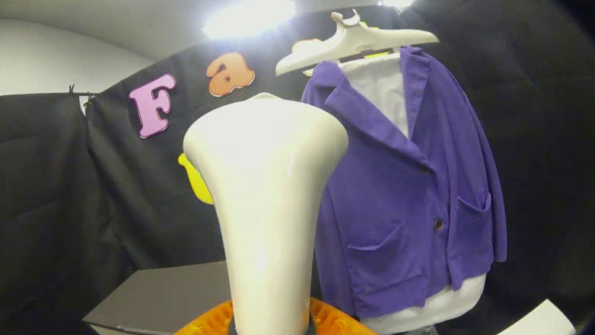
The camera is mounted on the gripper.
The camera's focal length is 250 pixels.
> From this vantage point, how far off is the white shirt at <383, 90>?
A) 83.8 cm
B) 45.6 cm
B
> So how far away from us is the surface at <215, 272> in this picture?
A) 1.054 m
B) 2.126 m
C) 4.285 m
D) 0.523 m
D
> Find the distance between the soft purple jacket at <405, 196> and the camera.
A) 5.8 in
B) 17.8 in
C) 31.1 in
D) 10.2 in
B
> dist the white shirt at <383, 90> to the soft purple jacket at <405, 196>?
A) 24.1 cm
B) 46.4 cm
A
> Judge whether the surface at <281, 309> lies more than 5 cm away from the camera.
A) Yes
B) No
A
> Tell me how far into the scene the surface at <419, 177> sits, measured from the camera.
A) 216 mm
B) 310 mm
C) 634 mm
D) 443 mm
D
